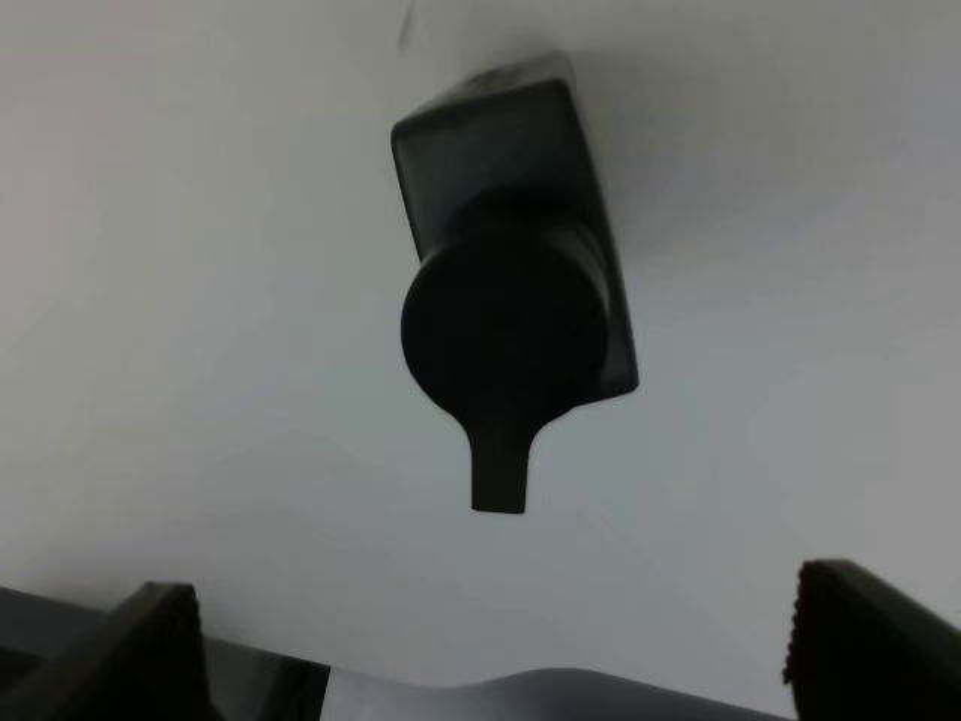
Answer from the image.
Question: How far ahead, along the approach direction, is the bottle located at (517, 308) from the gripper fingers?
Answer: about 2.4 cm

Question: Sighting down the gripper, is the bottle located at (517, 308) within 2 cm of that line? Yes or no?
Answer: no

